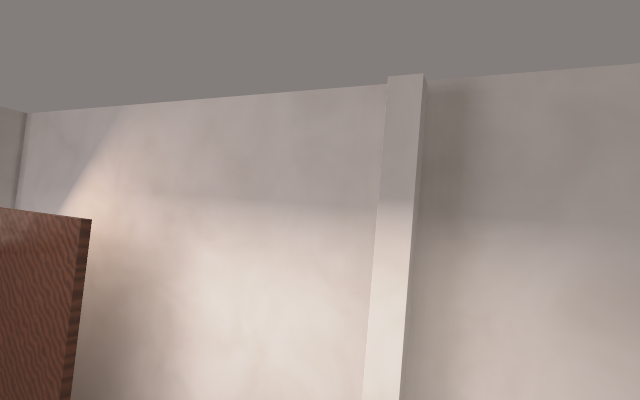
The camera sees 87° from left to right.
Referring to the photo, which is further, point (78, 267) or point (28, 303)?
point (28, 303)

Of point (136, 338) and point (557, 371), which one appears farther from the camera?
point (136, 338)

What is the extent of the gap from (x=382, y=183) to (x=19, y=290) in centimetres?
170.8

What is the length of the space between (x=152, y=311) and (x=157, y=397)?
42.3 centimetres

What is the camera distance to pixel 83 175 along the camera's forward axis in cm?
212.3

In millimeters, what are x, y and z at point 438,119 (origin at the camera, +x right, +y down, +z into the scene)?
(441, -300, 1270)

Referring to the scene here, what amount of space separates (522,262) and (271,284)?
0.97m

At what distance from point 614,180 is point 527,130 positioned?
28.6 cm

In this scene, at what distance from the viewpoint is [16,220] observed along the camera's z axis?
5.325 ft

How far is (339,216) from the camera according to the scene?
1.40 meters

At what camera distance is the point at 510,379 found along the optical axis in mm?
1111

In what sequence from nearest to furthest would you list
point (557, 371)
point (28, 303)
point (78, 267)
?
1. point (557, 371)
2. point (78, 267)
3. point (28, 303)

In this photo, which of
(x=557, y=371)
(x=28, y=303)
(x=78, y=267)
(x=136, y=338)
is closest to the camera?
(x=557, y=371)

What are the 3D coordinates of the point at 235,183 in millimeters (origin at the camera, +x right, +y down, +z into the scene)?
(-404, -79, 1634)

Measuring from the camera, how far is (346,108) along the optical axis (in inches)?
56.19

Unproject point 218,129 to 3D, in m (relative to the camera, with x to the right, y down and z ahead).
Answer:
(-0.507, -0.352, 1.704)

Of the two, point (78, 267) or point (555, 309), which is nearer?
point (555, 309)

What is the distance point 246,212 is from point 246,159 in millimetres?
252

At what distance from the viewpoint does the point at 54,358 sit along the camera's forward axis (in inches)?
55.91

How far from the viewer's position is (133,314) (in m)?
1.84

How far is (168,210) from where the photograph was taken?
1800 mm

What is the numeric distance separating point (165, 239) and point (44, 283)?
1.703ft

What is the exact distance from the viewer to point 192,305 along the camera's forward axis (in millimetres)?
1682
